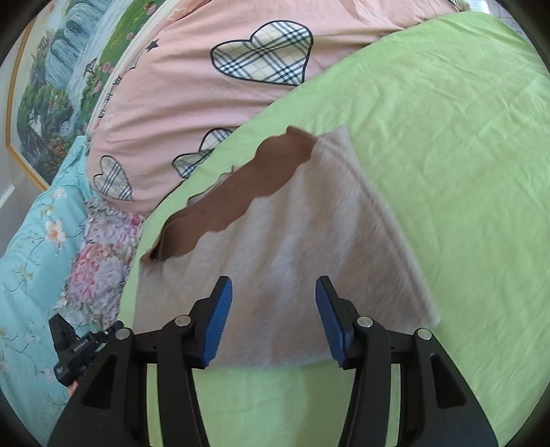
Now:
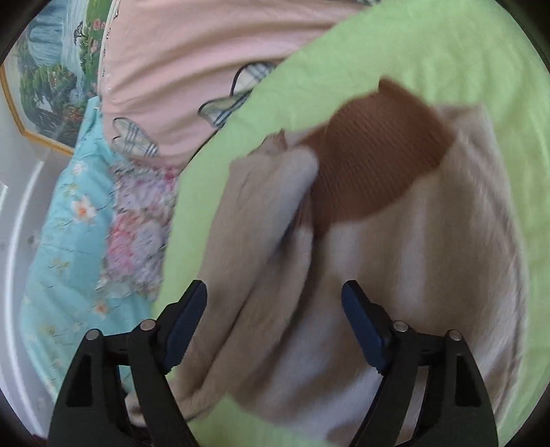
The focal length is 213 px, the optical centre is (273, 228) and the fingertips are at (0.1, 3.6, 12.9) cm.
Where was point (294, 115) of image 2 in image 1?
[240, 160]
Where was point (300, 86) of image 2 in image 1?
[246, 144]
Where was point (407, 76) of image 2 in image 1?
[308, 126]
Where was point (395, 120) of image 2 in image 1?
[291, 143]
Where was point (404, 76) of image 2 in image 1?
[306, 126]
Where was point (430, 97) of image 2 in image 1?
[318, 133]
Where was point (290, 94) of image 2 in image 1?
[240, 150]
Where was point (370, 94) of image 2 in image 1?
[281, 134]
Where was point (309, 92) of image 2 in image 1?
[251, 148]
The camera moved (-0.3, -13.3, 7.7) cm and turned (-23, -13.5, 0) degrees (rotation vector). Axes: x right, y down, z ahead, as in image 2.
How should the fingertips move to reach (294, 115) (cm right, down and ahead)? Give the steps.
Same point in image 1: (240, 160)
Lens distortion: too large to triangulate
Depth by eye: about 24.2 cm
Right of the camera: about 2.7 cm
Down from the camera: about -14.4 cm
From the fingertips = (right, down, depth) - fingertips = (2.7, -14.4, 24.2) - (0.1, 3.6, 12.9) = (2.6, -18.0, 11.3) cm
Would closing now pinch that exact spot? no
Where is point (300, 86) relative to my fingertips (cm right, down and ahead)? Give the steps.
Same point in image 1: (246, 144)
Lens distortion: too large to triangulate
Depth by eye: about 23.7 cm
Right of the camera: about 3.6 cm
Down from the camera: about -19.0 cm
From the fingertips = (right, down, depth) - fingertips = (3.6, -19.0, 23.7) - (0.1, 3.6, 12.9) = (3.5, -22.6, 10.8) cm
Would closing now pinch that exact spot? no
